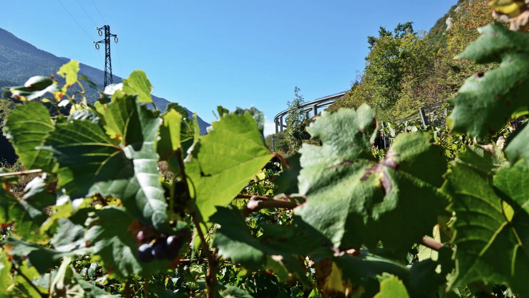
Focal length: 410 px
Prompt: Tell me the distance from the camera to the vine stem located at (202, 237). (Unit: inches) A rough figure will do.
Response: 17 inches

